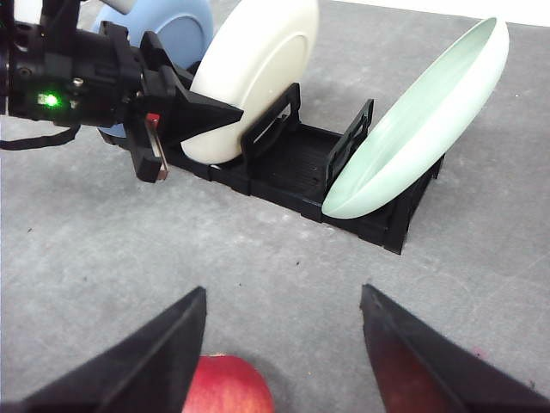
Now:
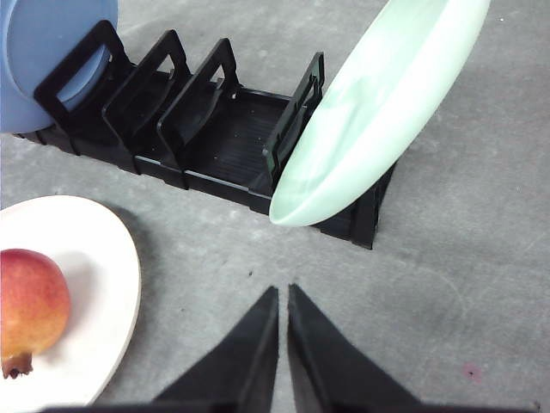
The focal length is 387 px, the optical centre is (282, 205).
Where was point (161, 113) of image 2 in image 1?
hidden
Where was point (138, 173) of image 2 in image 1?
[210, 179]
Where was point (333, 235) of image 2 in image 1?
[368, 241]
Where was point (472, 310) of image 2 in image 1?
[481, 307]
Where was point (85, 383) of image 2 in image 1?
hidden
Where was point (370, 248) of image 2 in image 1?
[399, 253]
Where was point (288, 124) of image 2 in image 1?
[342, 148]
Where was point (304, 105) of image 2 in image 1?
[353, 139]
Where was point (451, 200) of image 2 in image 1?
[468, 225]
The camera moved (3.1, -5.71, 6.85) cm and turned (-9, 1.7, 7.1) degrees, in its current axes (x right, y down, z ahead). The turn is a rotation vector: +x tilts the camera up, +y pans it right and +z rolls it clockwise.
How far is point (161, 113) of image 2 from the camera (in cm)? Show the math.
Same point in image 1: hidden, so can't triangulate
Estimated depth ≈ 37.5 cm
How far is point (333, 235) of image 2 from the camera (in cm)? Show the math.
Same point in image 1: (368, 241)
Lens distortion: small
Corrected for the turn = (368, 241) rotated by (9, -1.7, -7.1) degrees = (356, 170)
Disparity in y = 170 − 235 = -65 px
Pixels from centre = 170 − 205 = -35 px
Depth = (focal length × move down − pixels from centre × move ahead) / disparity = (387 × (-5.71) − (-35) × 6.85) / (-65) = (-2209.77 − (-239.75)) / (-65) = -1970.02 / (-65) = 30.3 cm
